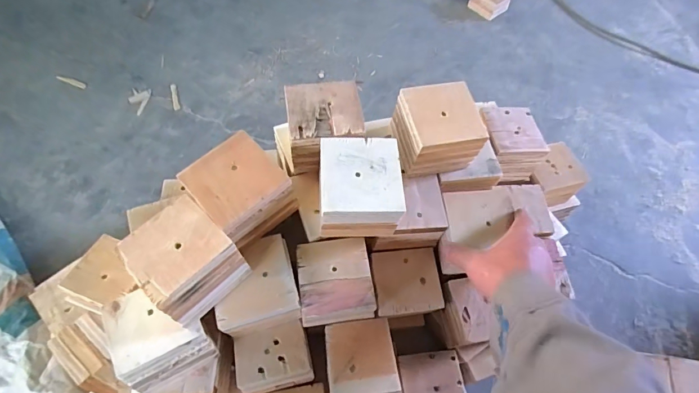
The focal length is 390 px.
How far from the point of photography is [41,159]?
3.076 feet

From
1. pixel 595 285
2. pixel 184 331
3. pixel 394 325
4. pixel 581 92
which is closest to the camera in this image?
pixel 184 331

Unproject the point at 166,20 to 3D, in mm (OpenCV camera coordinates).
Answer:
(-550, -530, 1176)

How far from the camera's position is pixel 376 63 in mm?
1104

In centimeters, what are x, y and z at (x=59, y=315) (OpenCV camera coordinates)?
(-43.5, 17.7, 58.5)

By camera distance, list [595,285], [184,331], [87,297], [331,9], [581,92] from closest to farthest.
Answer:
[184,331]
[87,297]
[595,285]
[581,92]
[331,9]

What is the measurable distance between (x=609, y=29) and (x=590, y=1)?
149 mm

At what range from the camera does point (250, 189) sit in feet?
1.38

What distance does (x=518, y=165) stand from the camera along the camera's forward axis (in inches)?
24.04

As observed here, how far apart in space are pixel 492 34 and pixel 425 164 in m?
0.88

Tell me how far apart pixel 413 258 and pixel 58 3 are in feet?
4.56

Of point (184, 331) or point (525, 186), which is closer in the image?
point (184, 331)

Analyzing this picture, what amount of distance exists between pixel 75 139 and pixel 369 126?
31.05 inches

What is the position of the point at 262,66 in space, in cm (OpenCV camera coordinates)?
(-23.9, -35.6, 107.1)

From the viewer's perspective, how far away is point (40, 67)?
1.10 metres

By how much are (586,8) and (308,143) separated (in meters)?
1.29

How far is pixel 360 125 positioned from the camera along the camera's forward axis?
0.47 metres

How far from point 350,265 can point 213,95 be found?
737mm

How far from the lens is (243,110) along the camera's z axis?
39.79 inches

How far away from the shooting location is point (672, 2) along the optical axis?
4.324 feet

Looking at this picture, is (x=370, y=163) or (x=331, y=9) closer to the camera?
(x=370, y=163)

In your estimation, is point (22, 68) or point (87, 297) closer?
point (87, 297)

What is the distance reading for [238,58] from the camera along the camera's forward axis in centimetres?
108.5
